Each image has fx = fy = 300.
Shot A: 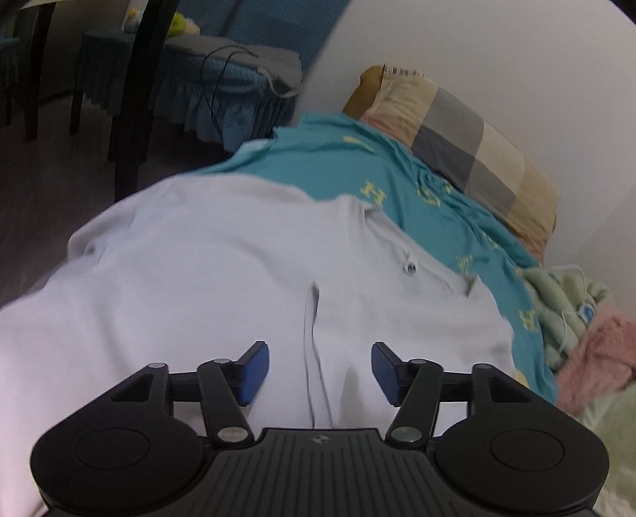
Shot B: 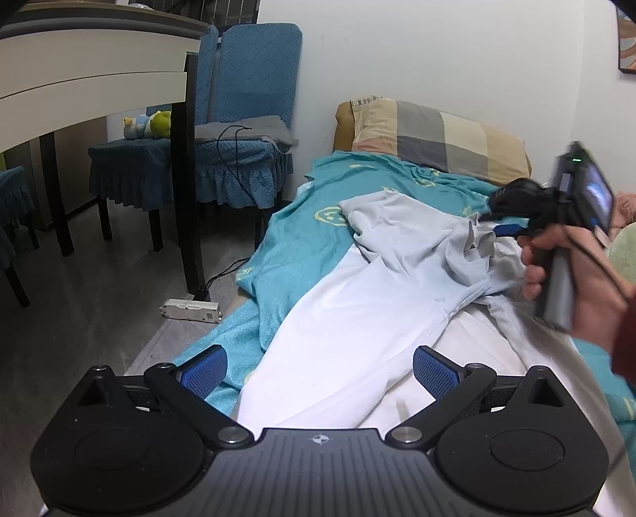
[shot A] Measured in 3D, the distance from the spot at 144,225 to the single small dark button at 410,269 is 27.4 cm.
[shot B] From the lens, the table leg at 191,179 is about 68.0 cm away.
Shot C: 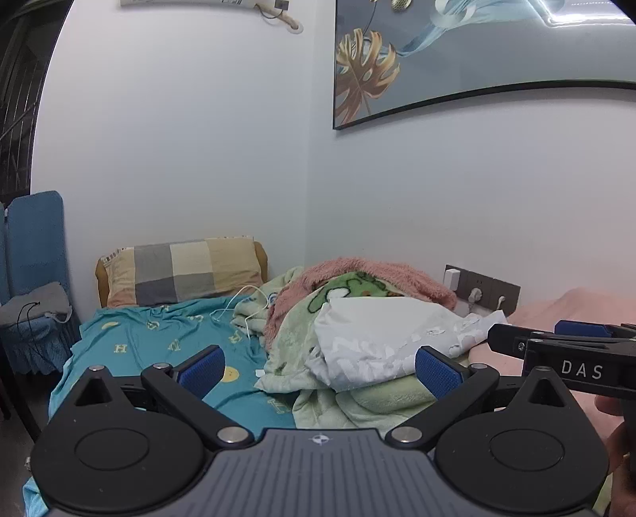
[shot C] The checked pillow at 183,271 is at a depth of 114.9 cm.
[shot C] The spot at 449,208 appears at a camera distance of 84.2 cm.
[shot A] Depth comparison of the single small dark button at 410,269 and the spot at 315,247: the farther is the single small dark button at 410,269.
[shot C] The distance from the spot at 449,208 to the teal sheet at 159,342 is 97.0 cm.
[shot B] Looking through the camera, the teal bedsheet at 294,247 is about 39.4 cm away.
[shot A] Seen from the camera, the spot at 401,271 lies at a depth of 32.0 cm.
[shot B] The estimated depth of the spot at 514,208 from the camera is 27.0 cm.
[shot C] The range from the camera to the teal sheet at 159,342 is 77.6 cm.
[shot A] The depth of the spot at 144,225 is 19.5 cm.
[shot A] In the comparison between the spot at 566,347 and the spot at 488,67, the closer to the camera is the spot at 566,347.
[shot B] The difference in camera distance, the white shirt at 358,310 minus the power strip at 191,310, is -50.3 cm.
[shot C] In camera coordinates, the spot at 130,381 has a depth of 8.4 cm.
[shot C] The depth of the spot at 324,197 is 147.6 cm.
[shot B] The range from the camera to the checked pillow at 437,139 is 86.5 cm.
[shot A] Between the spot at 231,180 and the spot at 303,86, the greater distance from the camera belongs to the spot at 303,86.
